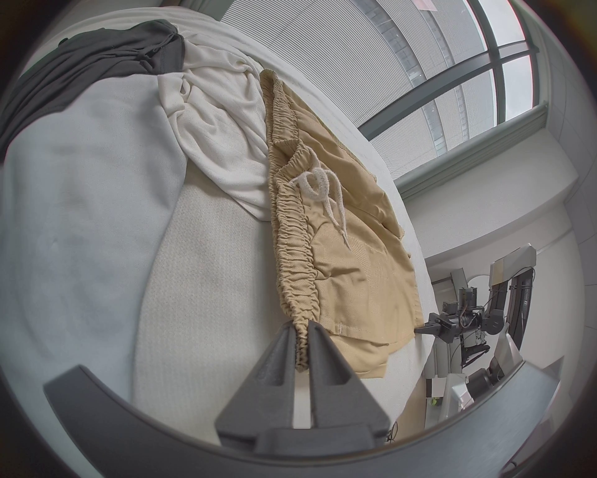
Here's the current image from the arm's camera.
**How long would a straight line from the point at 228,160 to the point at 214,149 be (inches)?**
Around 0.6 inches.

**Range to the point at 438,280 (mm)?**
1704 millimeters.

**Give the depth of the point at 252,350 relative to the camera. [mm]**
Approximately 84 millimeters.

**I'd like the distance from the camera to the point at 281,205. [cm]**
About 11.8 centimeters from the camera.

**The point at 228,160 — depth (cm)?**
Close to 11.2 centimeters.

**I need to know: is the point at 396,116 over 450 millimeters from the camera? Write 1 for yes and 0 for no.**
1

